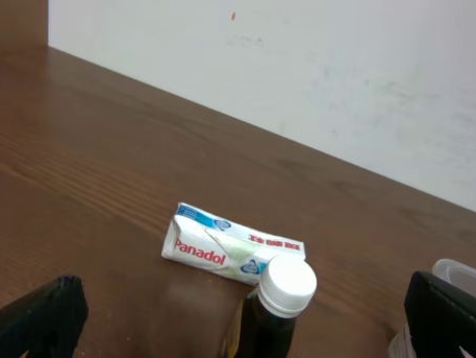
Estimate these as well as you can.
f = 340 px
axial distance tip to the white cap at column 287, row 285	0.07 m
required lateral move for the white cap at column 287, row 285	Right
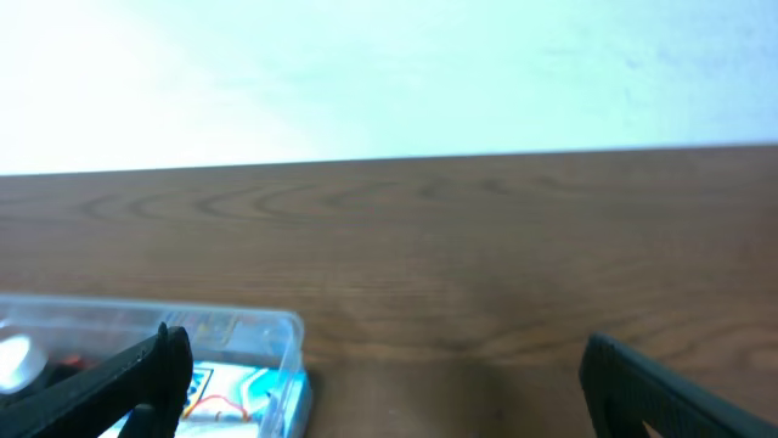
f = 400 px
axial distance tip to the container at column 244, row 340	0.19 m
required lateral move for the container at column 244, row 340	Left
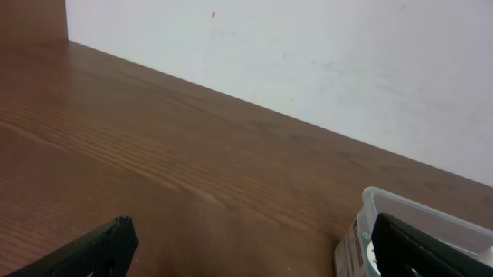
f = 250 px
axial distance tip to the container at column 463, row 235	0.13 m
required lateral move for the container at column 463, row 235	Right
